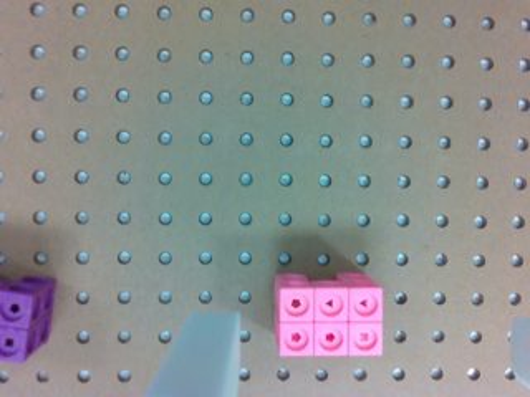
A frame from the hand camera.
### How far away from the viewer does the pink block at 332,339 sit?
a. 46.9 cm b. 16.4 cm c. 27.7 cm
c. 27.7 cm

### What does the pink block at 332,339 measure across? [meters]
0.017 m

